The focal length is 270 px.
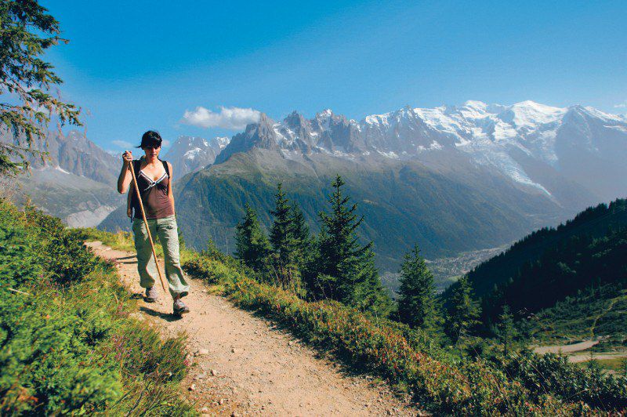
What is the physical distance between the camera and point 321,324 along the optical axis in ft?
20.5

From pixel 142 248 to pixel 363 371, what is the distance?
5.58 m

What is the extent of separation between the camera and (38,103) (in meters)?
10.4

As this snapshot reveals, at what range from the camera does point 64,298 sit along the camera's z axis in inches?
184

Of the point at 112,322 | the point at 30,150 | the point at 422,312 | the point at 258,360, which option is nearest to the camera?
the point at 112,322

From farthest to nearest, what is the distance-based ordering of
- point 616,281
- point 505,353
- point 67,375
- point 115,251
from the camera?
point 616,281, point 115,251, point 505,353, point 67,375

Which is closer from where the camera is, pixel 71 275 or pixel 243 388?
pixel 243 388

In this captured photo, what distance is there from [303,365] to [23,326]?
169 inches

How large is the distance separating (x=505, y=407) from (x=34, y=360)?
5719 mm

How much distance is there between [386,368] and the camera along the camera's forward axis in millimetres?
5059

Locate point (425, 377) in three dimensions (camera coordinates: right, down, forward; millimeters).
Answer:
(1920, 2904, 4723)

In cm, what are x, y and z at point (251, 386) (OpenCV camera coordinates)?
(-102, 296, 455)

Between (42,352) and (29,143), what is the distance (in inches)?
500

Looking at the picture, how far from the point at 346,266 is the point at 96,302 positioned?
688 inches

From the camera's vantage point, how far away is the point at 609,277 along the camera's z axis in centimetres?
7531

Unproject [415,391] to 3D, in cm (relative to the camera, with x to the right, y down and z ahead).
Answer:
(171, 306, 459)

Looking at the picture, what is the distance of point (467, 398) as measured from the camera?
4.24 m

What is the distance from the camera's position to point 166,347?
14.8 feet

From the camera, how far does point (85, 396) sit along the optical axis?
2.19 m

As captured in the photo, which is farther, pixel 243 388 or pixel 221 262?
pixel 221 262

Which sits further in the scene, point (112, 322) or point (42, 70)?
point (42, 70)

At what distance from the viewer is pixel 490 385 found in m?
4.57

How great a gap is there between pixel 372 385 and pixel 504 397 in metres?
1.98
